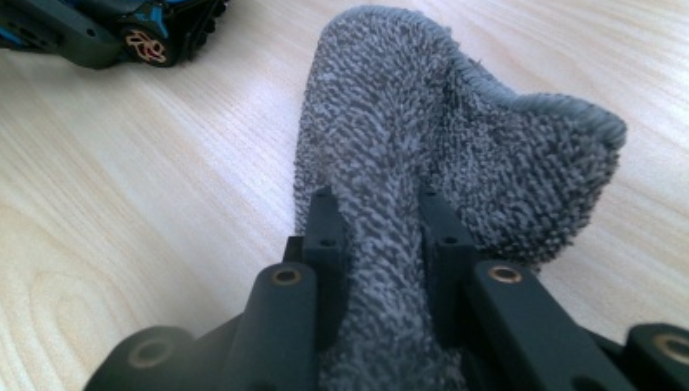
Q: Find the distance between pixel (611, 105) and the camera.
A: 14.2 centimetres
Q: How far is pixel (249, 280) from me, looking through this camera?
A: 11.9 centimetres
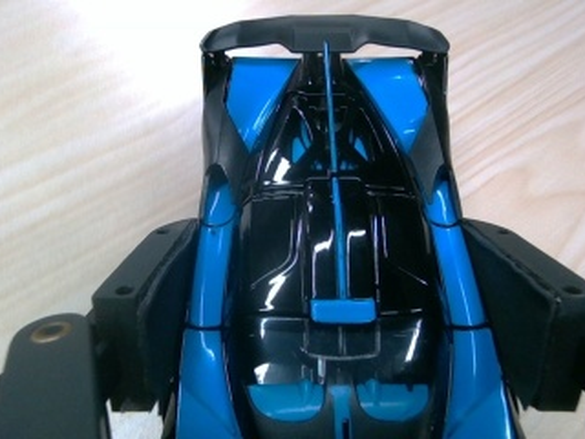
Q: Find the distance between pixel (156, 218) and the camera.
A: 14.0 centimetres
Q: How far is pixel (520, 68) from me, looking through this camera?
A: 18.3 centimetres
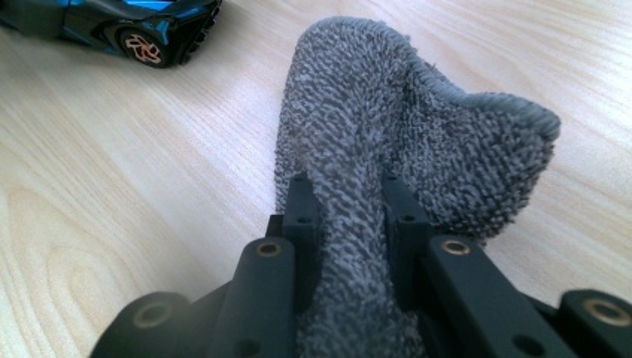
Q: Find the distance between pixel (72, 218) and the camera.
A: 12.9 centimetres
Q: How far is pixel (613, 29) from me, looking through this camera?
A: 15.8 centimetres
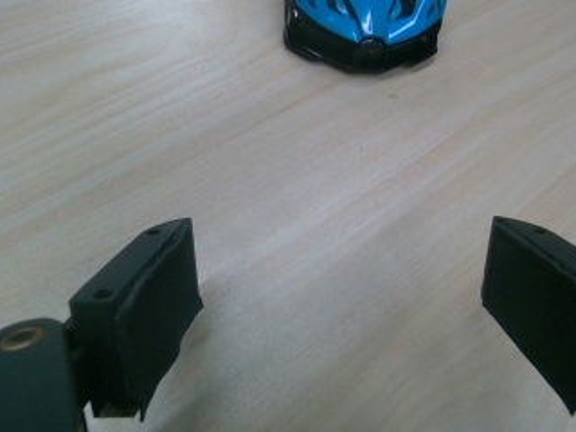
Q: Find the distance between pixel (314, 128) and the camera.
A: 15.0 centimetres
Q: How far is pixel (544, 314) from me, looking through this camera?
A: 7.4 centimetres
